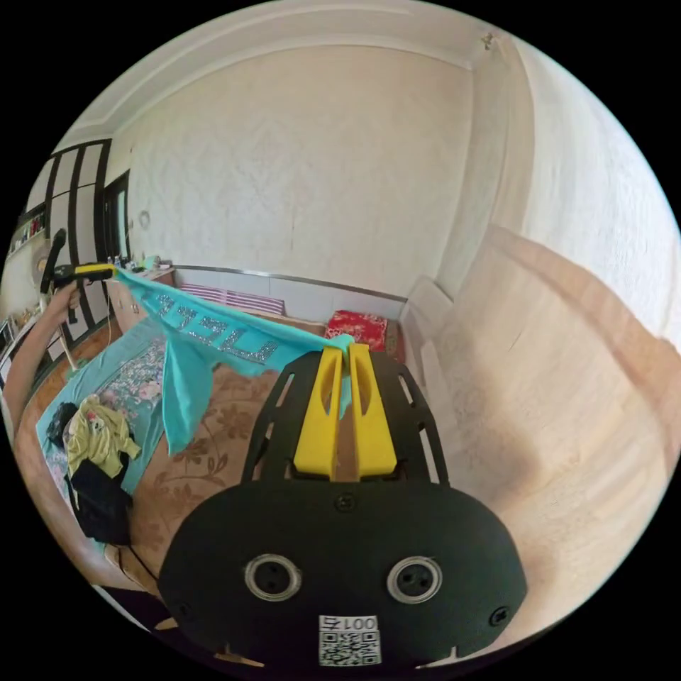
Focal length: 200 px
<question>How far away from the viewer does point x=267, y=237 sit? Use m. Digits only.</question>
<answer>1.321</answer>
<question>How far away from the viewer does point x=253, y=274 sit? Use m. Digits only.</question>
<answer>1.503</answer>
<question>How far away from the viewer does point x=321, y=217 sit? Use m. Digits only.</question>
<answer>1.203</answer>
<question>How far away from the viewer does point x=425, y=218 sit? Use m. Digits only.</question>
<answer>1.101</answer>
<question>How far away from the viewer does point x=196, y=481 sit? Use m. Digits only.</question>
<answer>0.540</answer>
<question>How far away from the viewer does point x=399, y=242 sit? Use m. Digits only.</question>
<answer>1.219</answer>
